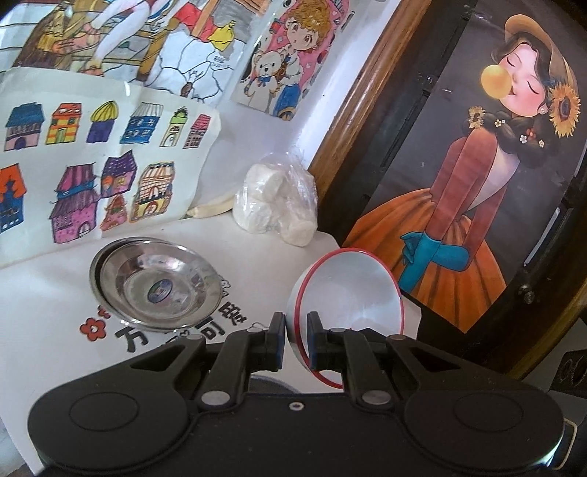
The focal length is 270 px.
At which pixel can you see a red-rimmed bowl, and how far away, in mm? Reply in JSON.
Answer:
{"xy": [349, 290], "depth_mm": 189}

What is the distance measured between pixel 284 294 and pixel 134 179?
308mm

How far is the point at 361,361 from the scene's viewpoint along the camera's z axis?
0.08 metres

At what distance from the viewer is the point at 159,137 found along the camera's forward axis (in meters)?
0.34

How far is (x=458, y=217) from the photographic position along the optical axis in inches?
31.54

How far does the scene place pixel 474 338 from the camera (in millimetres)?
867

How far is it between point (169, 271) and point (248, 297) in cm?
12.6

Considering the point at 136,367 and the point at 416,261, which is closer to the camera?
the point at 136,367

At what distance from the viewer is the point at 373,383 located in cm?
6.5

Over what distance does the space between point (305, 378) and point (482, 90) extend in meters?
0.99

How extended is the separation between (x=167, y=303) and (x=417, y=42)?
1.03 metres

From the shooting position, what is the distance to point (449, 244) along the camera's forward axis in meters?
0.84

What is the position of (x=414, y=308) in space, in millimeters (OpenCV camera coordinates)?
(305, 144, 648)

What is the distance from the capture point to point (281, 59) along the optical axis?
0.44 metres

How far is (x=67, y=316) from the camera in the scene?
0.22 meters

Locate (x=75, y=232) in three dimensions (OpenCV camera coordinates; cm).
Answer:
(-30.8, -2.9, 29.1)

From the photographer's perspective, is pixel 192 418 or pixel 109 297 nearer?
pixel 192 418

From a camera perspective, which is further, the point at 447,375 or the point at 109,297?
the point at 109,297
